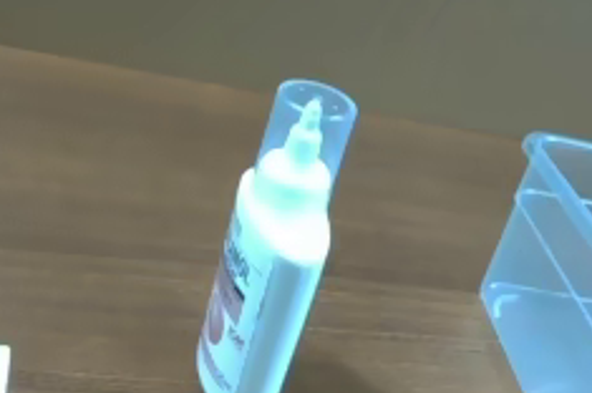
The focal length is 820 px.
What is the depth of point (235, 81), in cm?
61.8
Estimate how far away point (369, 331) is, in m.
0.411
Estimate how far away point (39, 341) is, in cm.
34.4
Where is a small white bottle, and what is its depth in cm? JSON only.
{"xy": [268, 265], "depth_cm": 28.9}
